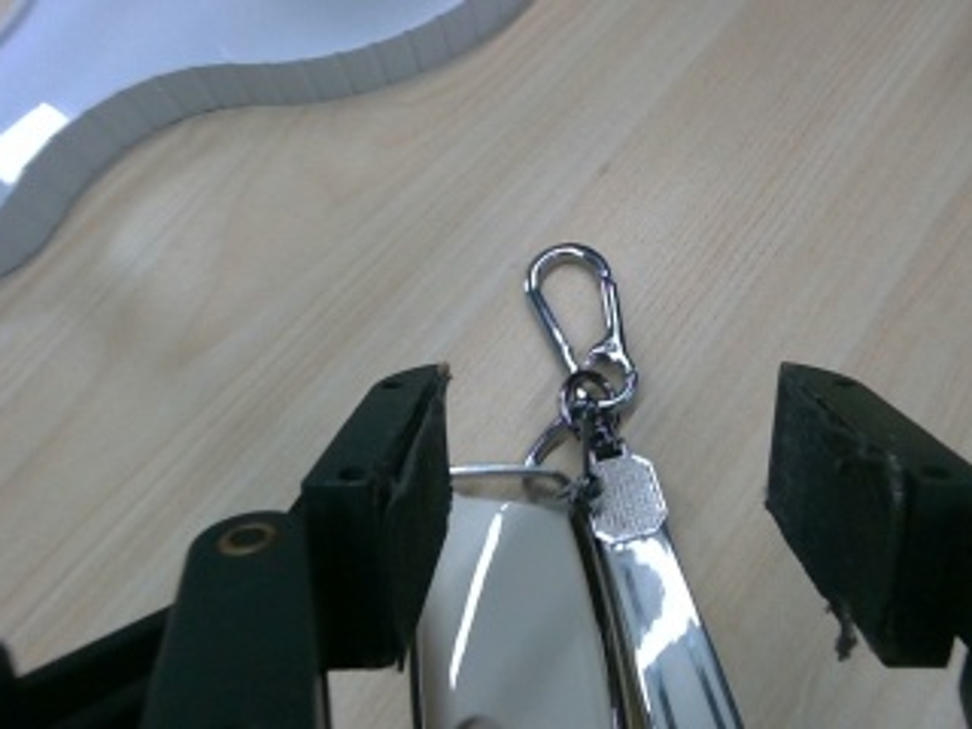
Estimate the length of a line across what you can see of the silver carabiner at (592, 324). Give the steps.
Real size ≈ 1.7 cm
Opposite edges: (554, 344), (617, 313)
Size in the image = √((617 − 554)² + (344 − 313)²) = 70 px
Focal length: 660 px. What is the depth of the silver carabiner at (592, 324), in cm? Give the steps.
Depth = focal length × real size ÷ size in the image = 660 × 1.7 ÷ 70 = 16.0 cm
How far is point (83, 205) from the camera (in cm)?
18.5
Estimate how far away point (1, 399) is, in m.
0.165
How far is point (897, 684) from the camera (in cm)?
13.5
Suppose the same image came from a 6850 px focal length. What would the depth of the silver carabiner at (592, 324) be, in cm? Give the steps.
Depth = focal length × real size ÷ size in the image = 6850 × 1.7 ÷ 70 = 166.4 cm
